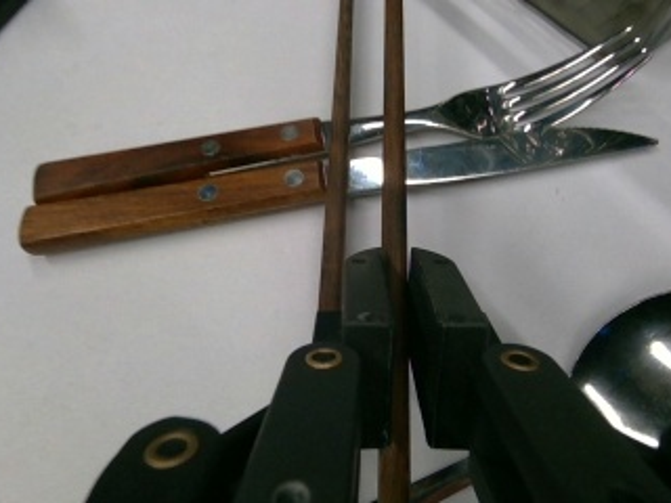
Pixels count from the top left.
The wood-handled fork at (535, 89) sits 0.153 metres from the camera.
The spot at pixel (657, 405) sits 0.104 metres from the camera.
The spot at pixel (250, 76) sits 0.176 metres from the camera.
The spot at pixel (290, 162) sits 0.146 metres from the camera.
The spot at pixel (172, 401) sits 0.127 metres from the camera.
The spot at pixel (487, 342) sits 0.073 metres from the camera.
